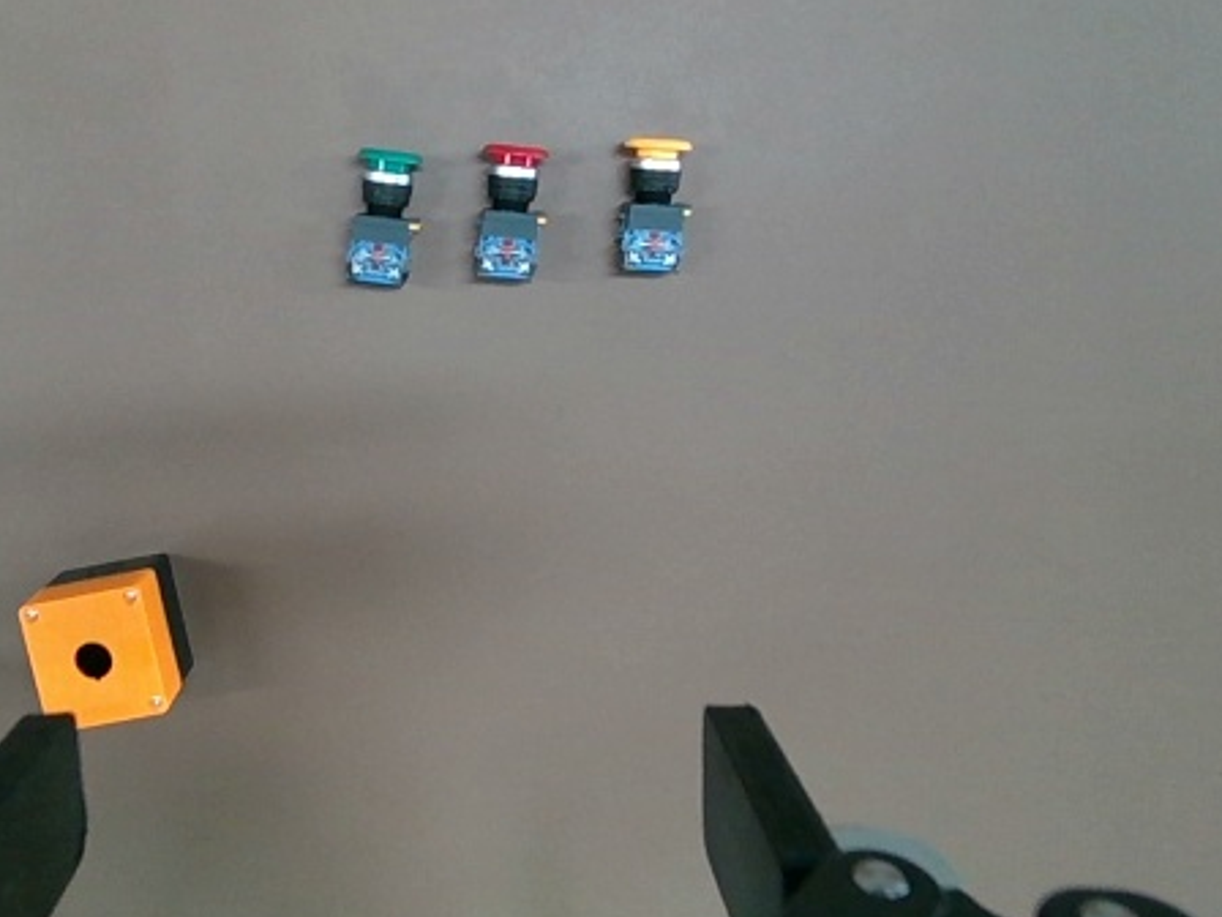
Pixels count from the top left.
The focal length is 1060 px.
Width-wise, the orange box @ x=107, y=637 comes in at 9 centimetres.
